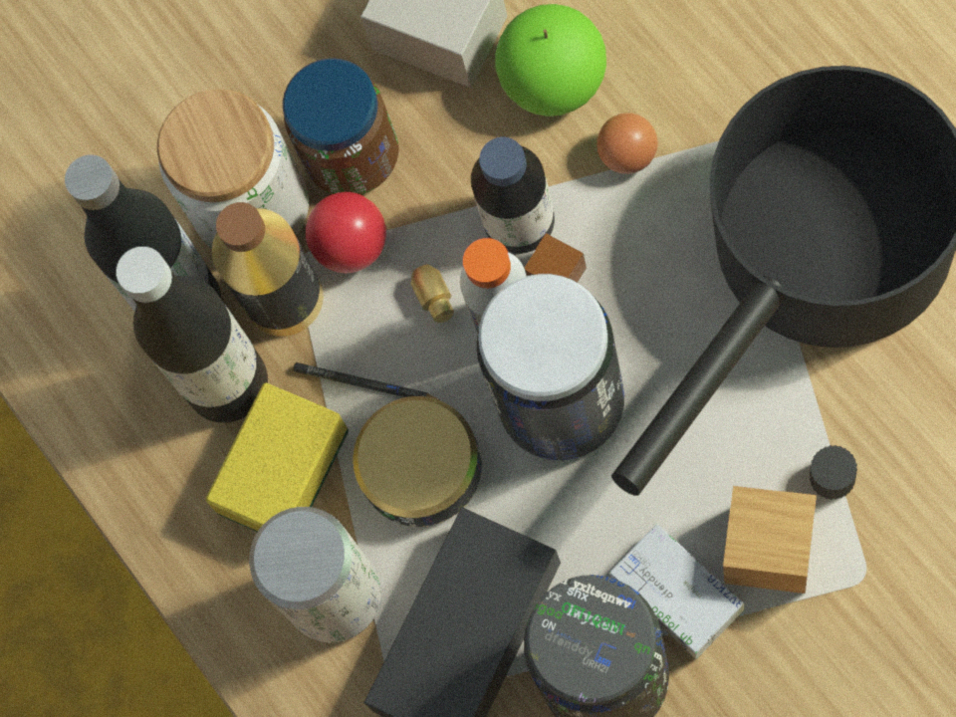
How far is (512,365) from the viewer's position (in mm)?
1388

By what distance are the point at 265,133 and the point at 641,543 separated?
0.371m

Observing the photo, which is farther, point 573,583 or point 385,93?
point 385,93

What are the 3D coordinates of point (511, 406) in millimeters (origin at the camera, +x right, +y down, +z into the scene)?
(21, 31, 1415)

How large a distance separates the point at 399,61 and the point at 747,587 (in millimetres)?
465

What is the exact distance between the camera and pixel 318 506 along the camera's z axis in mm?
1531

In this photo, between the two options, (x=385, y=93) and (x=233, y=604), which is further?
(x=385, y=93)

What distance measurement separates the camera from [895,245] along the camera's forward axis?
1.534m

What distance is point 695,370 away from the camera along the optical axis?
141.5 cm

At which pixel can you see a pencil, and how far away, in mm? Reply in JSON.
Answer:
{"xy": [358, 381], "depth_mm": 1547}

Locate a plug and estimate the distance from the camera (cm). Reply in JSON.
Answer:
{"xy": [432, 293], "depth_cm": 154.4}

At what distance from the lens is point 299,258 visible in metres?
1.494

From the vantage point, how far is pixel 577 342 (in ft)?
4.553

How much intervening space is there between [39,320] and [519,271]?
0.371 metres

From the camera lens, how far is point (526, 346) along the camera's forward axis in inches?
54.76

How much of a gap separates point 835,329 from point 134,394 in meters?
0.492

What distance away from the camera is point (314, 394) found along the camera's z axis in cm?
155.6

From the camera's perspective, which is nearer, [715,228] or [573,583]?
[573,583]

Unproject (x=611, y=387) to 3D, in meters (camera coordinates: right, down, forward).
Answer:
(0.087, 0.019, 1.440)
